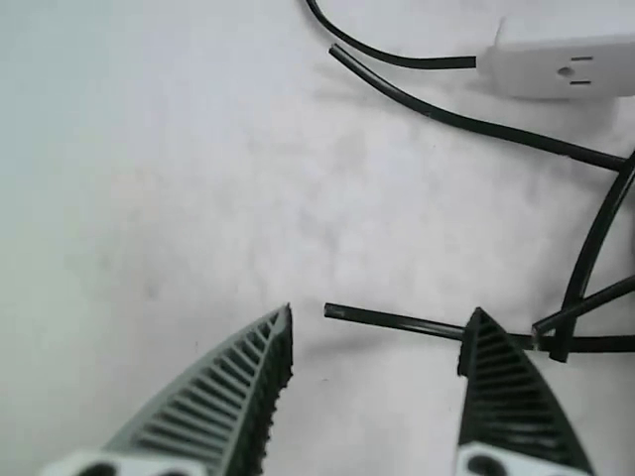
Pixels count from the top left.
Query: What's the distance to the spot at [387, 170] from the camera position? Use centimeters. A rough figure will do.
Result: About 19 centimeters
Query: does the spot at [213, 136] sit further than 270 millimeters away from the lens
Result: Nope
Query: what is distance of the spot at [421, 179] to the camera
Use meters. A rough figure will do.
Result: About 0.18 meters
